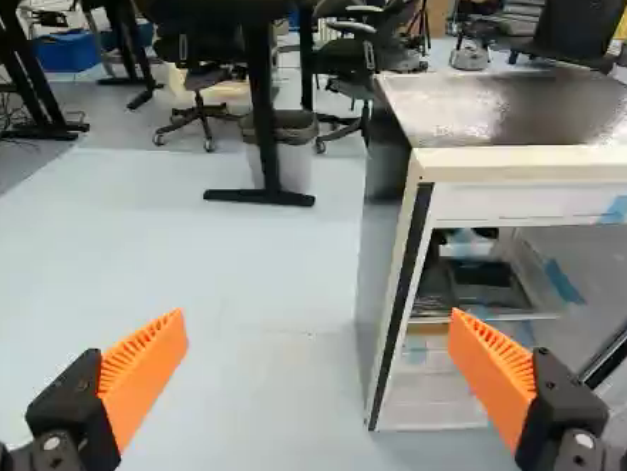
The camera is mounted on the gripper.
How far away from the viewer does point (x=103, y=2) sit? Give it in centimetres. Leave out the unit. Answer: 303.6
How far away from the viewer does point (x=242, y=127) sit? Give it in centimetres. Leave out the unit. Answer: 158.7
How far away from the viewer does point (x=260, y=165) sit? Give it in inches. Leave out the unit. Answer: 64.7
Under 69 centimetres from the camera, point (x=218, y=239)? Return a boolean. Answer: False
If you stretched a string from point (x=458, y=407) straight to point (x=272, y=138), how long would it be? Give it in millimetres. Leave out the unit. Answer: 1173
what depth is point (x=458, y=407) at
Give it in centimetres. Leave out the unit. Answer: 90.7
